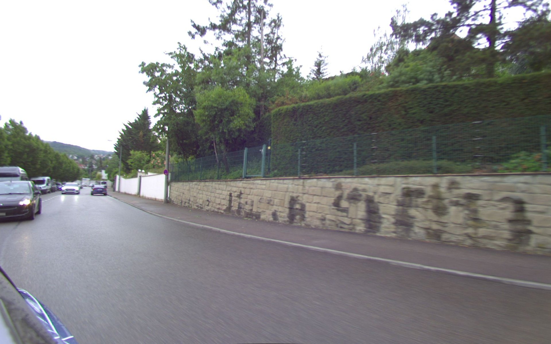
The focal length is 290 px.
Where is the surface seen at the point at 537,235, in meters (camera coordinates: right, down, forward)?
(5.90, 1.39, 6.34)

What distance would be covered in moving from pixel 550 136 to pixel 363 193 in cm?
452

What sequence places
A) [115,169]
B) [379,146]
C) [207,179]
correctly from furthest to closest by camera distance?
[115,169] > [207,179] > [379,146]

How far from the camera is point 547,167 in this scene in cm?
652

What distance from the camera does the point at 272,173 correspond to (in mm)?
12255

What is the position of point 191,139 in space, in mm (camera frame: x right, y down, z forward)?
(-5652, -2191, 20242)

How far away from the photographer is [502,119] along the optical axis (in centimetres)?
713

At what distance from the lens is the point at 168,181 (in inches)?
845

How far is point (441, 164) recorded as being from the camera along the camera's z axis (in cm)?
772

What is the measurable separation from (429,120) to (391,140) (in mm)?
1150

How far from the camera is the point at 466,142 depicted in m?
7.69

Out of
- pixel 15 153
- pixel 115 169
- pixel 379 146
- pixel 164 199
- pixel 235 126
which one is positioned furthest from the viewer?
pixel 115 169

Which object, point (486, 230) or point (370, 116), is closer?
point (486, 230)

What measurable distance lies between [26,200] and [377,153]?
12981 mm

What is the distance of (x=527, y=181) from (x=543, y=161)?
1.86ft

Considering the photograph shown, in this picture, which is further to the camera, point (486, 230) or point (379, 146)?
point (379, 146)

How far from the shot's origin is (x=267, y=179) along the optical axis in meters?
11.5

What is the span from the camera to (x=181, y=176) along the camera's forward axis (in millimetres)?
21197

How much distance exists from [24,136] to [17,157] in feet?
10.2

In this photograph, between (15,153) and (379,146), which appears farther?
(15,153)

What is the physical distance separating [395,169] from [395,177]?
1.35ft

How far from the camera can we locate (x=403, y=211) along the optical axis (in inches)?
311

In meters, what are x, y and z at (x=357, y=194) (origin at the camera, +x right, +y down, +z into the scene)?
(2.64, 0.71, 8.76)
